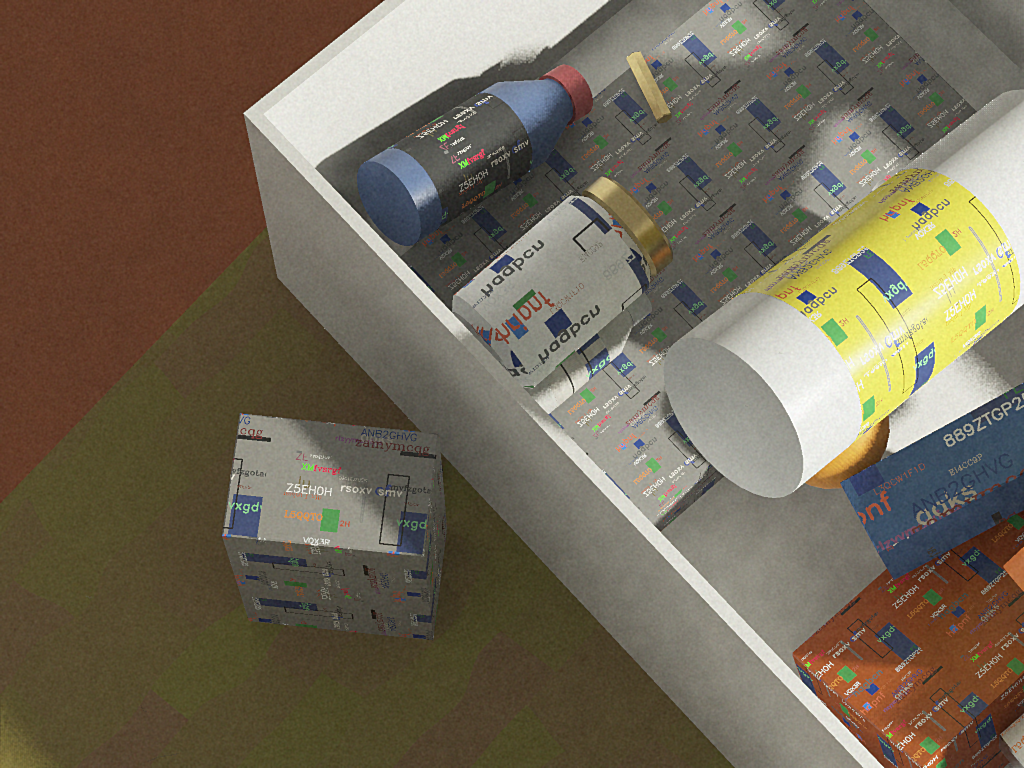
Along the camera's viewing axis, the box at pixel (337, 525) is 5.1 ft out.
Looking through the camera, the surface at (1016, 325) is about 5.7 ft away.
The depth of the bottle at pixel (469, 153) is 5.4 ft.
